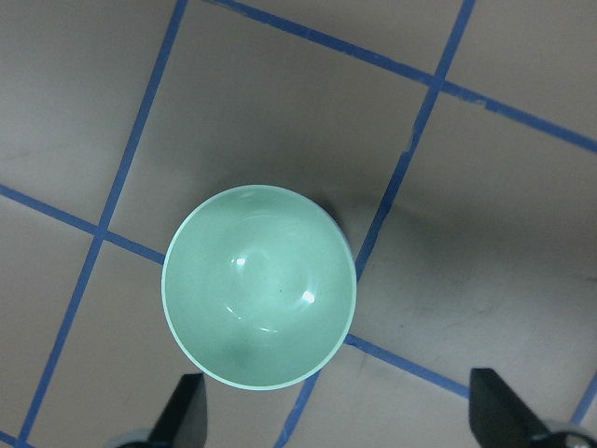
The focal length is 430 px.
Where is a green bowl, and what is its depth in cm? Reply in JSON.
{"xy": [259, 279], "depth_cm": 39.2}
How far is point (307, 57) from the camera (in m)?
0.39
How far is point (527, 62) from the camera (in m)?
0.37
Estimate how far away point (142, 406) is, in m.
0.42
